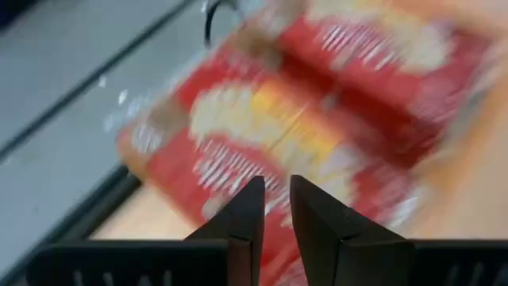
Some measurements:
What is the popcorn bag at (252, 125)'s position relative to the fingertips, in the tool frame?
1 cm to the left, 1 cm up and 6 cm forward.
